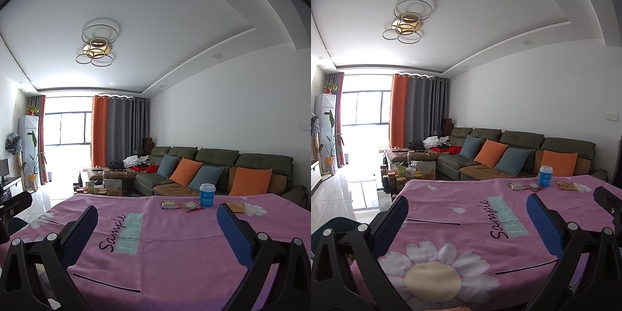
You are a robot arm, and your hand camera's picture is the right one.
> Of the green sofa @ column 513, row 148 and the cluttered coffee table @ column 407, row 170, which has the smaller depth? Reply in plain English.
The cluttered coffee table.
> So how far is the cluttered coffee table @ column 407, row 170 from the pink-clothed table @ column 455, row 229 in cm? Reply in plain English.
Roughly 101.0 cm in a straight line.
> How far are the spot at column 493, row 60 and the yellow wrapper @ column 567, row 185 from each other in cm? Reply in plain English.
They're about 286.7 cm apart.
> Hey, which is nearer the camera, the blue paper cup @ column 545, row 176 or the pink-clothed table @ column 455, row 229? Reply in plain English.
The pink-clothed table is closest.
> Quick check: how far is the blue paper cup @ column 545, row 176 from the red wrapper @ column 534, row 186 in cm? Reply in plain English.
About 6.6 cm.
